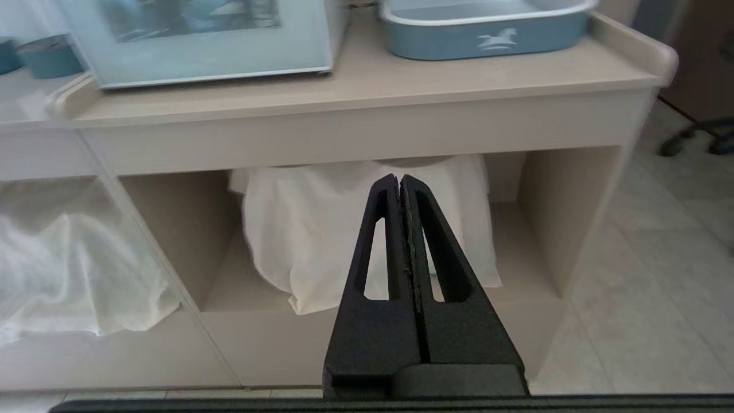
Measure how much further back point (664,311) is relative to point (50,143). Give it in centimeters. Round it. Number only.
62
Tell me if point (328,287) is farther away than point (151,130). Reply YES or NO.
YES
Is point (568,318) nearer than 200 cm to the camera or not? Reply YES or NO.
YES
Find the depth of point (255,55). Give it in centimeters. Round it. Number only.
55
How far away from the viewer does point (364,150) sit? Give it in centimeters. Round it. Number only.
57
